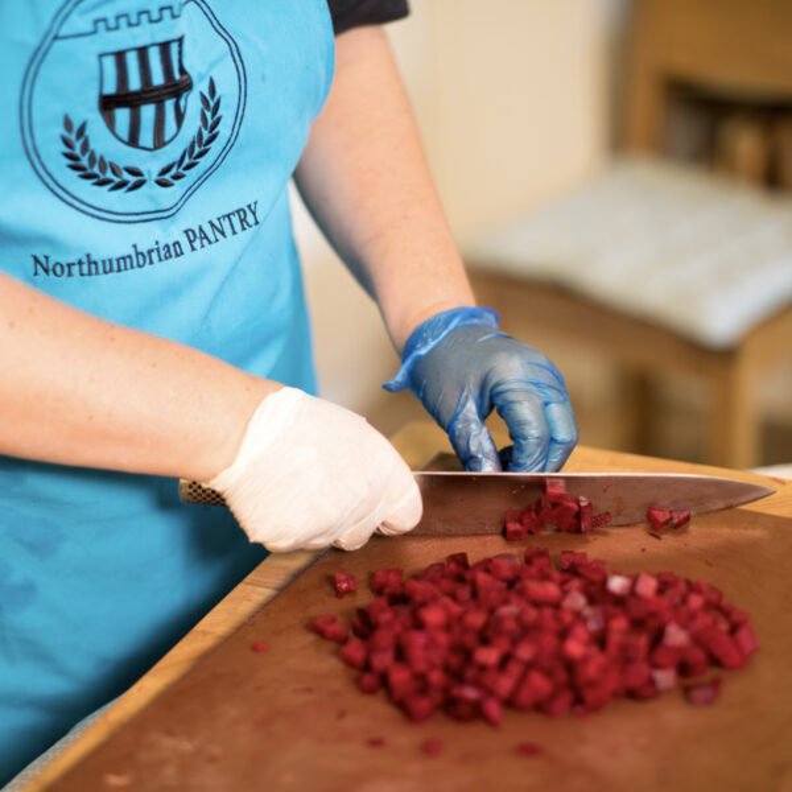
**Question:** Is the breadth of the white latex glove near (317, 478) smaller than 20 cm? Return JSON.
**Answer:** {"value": true}

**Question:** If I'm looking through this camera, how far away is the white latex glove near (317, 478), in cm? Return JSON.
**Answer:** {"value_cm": 87.3}

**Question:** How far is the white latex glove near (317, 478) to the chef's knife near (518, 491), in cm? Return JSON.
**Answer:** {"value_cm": 12.2}

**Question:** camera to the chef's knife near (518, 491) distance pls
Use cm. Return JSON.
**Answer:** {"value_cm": 92.2}

